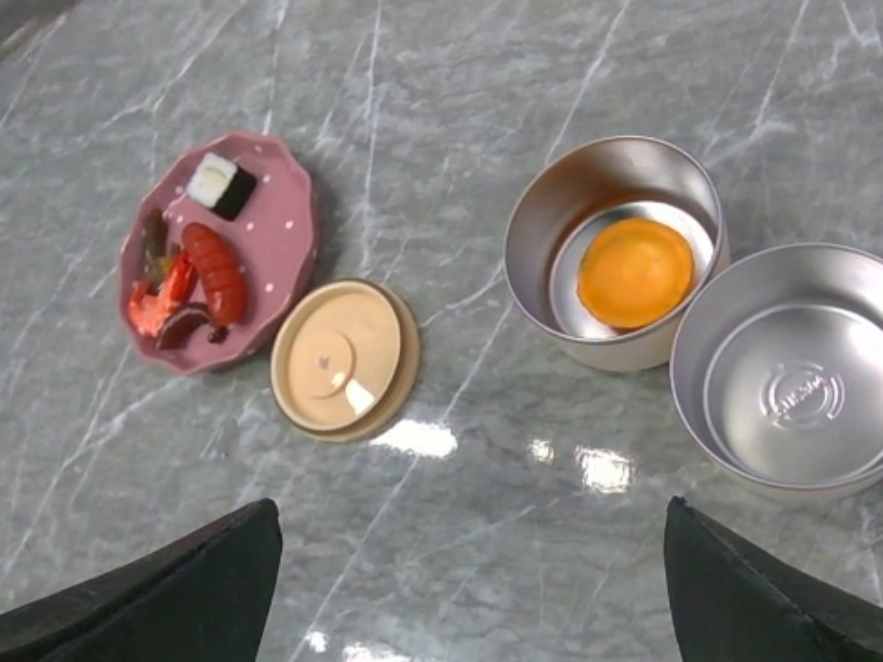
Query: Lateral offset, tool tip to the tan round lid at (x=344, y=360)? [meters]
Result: 0.097m left, roughly.
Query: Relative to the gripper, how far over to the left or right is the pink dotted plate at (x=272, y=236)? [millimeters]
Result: Approximately 164mm left.
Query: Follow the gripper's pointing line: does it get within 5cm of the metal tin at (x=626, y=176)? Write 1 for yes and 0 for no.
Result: 0
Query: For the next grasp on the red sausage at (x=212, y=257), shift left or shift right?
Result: Left.
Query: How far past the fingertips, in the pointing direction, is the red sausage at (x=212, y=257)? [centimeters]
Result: 34.7cm forward.
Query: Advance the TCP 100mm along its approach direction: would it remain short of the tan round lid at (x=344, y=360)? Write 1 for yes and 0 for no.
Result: 1
